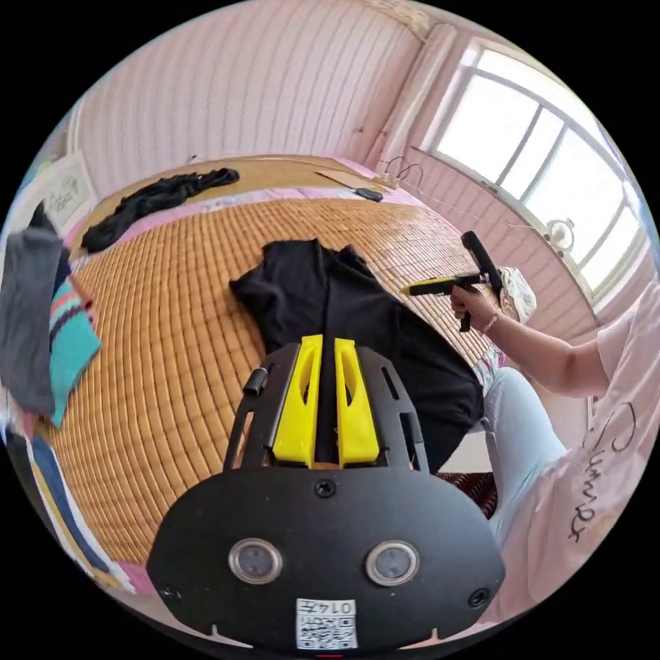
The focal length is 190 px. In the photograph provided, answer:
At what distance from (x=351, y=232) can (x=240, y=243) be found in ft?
1.143

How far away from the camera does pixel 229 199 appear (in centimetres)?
57.4

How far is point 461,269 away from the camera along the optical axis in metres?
0.672

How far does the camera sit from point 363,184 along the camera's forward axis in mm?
955

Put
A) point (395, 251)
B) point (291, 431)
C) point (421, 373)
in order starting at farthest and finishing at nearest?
1. point (395, 251)
2. point (421, 373)
3. point (291, 431)

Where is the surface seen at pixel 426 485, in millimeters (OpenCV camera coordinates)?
(28, 45, 44)

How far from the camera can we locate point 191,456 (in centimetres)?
20.1

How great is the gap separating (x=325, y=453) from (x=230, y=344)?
0.230 m

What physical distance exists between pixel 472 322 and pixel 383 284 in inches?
9.38

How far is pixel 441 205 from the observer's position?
1.367 meters

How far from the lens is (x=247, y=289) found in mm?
320

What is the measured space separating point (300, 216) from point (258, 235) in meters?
0.184

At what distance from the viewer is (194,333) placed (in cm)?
29.5

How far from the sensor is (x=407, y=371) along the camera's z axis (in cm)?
34.8

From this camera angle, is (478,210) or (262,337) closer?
(262,337)

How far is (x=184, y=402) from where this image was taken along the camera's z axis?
237 mm

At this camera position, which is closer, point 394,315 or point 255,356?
point 255,356

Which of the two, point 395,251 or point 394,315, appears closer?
point 394,315

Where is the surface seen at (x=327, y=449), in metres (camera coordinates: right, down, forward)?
(-0.007, 0.161, 0.248)

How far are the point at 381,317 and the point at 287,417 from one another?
1.182 ft

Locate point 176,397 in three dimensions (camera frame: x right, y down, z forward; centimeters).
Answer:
(-24.6, 9.5, 23.6)

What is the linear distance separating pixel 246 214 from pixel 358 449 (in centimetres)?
70.4

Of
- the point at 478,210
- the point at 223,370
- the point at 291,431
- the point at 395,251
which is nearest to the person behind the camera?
the point at 291,431
